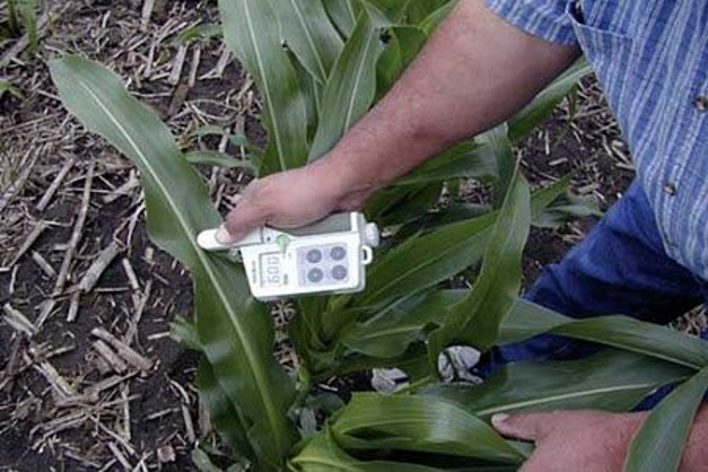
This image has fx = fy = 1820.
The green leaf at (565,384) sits 5.6 feet from the camera.
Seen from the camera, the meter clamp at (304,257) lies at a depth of 5.5 feet.
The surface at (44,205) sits 7.1 feet from the camera.
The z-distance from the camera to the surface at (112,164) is 7.2 feet.
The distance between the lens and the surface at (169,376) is 6.6 feet.
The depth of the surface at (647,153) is 5.1 feet.
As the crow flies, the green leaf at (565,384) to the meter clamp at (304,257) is 0.9 feet.
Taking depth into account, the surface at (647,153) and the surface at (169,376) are 2.3 feet apart.
